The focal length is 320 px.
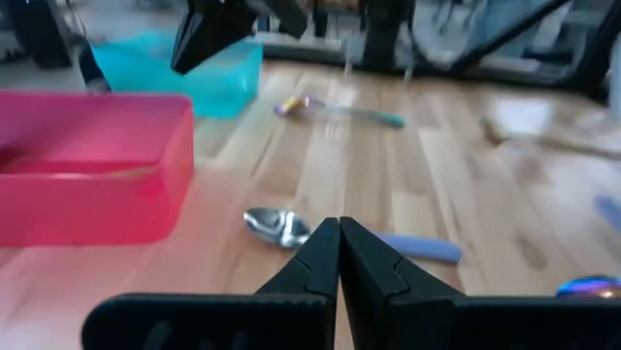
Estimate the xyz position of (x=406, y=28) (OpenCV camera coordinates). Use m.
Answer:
(0.166, -0.264, 0.555)

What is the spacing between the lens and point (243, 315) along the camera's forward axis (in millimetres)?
34

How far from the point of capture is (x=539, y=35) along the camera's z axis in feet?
7.409

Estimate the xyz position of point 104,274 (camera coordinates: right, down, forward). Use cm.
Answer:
(-13.9, 6.4, 20.7)

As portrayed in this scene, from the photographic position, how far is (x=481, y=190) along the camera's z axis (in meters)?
0.312

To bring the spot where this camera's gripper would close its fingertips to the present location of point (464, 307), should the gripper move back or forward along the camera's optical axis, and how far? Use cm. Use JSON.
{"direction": "back", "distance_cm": 7.4}

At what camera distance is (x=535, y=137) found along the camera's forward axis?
0.409 metres

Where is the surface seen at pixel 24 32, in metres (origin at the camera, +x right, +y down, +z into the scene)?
(-2.382, -1.199, 2.580)

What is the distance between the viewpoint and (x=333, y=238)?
0.280 ft

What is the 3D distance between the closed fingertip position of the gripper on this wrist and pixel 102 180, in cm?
16.1

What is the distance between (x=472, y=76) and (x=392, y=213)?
0.416 m

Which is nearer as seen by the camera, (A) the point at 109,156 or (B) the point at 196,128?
(A) the point at 109,156

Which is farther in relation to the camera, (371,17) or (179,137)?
(371,17)

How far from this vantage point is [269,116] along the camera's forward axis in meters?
0.410

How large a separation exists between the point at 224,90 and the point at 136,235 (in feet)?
0.720

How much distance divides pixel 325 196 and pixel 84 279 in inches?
7.40

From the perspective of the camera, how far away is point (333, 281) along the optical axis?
0.207 feet

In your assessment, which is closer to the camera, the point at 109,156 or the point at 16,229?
the point at 16,229

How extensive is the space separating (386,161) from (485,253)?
135 millimetres

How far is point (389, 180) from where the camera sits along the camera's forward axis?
31.4 centimetres

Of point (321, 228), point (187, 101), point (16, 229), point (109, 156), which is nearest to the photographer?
point (321, 228)

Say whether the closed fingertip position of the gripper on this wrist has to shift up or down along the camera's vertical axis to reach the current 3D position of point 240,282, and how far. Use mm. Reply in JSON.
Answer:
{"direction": "down", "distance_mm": 51}

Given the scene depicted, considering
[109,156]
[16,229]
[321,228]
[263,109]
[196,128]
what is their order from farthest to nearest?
[263,109] > [196,128] > [109,156] > [16,229] > [321,228]

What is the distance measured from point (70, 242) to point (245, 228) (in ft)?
0.397

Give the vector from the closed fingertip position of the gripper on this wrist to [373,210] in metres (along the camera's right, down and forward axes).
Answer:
(0.043, 0.010, 0.168)

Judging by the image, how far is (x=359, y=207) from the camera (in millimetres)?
279

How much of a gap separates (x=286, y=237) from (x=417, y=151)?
205 millimetres
